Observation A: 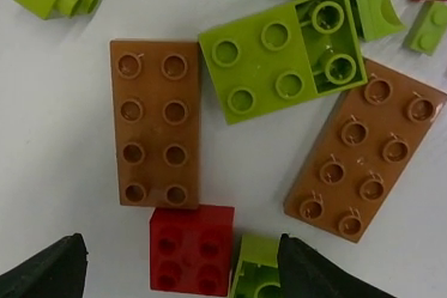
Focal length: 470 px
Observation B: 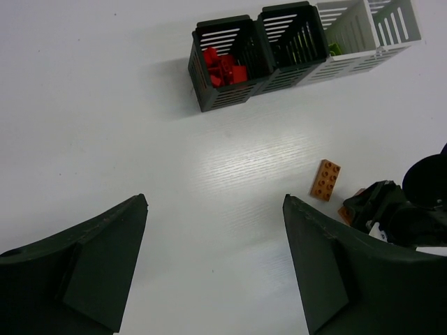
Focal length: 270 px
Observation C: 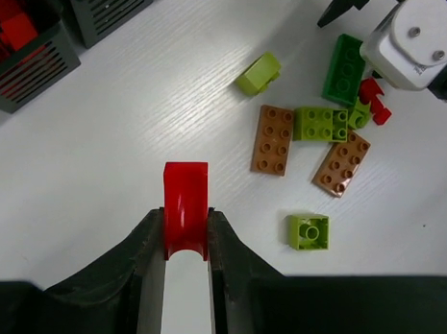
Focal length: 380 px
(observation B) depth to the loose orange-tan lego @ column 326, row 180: 44.8 centimeters.
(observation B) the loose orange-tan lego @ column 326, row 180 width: 3.5 centimeters.
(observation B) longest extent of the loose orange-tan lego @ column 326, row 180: 6.5 centimeters.
